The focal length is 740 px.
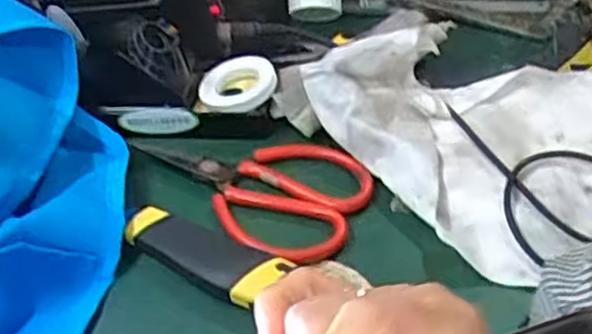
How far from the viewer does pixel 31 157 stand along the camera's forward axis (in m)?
0.516

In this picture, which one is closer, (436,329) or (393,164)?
(436,329)

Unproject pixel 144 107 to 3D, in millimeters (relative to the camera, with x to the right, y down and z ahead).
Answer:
(-112, -44, 576)

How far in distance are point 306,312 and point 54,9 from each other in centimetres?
42.5

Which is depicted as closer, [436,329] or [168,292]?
[436,329]

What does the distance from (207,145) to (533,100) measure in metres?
0.261

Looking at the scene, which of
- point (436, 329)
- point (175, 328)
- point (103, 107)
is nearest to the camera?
point (436, 329)

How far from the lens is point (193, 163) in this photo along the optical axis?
0.556 meters

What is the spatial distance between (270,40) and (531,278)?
0.974 feet

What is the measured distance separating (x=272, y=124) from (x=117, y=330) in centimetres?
19.7

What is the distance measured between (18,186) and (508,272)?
0.321 metres

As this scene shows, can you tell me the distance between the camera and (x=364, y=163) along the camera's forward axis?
53.8 centimetres

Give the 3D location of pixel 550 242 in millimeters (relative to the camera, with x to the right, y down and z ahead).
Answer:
(170, 50, 479)

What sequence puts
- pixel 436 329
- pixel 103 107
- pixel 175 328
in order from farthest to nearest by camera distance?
1. pixel 103 107
2. pixel 175 328
3. pixel 436 329

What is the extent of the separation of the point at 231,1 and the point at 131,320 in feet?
1.018

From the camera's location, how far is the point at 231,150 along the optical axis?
585mm

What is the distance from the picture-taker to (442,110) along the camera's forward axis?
22.06 inches

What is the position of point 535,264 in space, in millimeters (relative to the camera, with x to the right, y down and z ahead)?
(157, 64, 471)

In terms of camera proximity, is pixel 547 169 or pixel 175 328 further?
pixel 547 169

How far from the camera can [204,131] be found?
585 mm

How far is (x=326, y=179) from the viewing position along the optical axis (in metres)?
0.543

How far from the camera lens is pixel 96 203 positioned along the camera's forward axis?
1.677ft

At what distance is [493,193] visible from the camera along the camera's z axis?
506 millimetres
